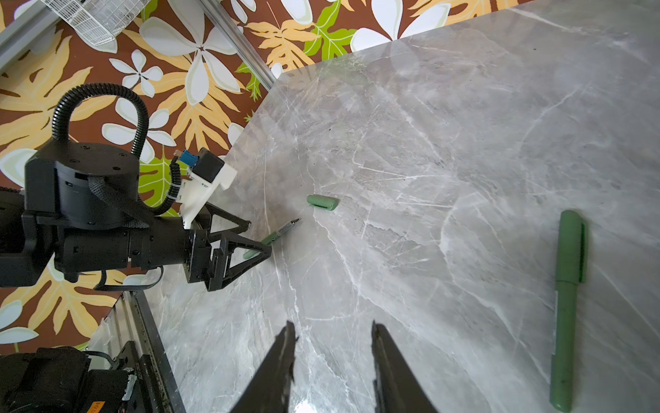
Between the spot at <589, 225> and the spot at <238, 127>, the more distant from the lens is the spot at <238, 127>.
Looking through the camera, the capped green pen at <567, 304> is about 0.172 metres away.
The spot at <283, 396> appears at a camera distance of 0.072 metres.
